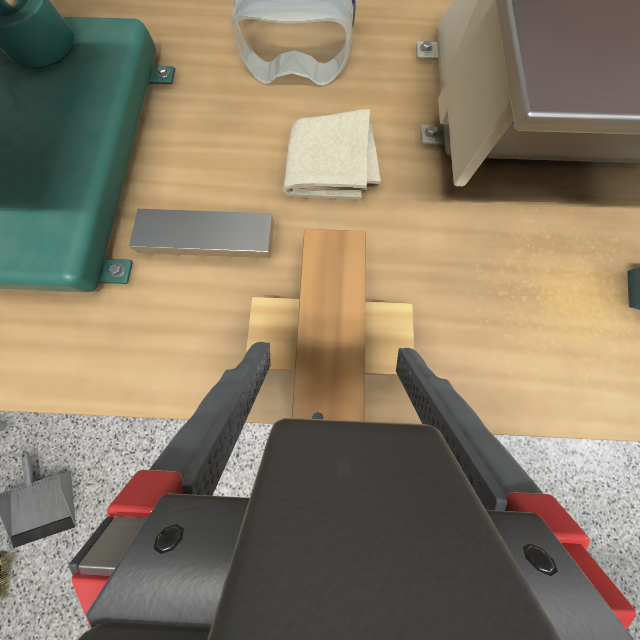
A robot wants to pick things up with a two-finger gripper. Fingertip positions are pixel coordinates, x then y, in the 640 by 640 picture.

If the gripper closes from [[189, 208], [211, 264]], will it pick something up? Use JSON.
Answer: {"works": true}

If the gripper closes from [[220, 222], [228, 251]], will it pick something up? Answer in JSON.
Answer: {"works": false, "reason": "too_narrow"}

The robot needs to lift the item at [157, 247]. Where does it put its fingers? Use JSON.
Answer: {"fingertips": [[202, 263], [210, 209]]}

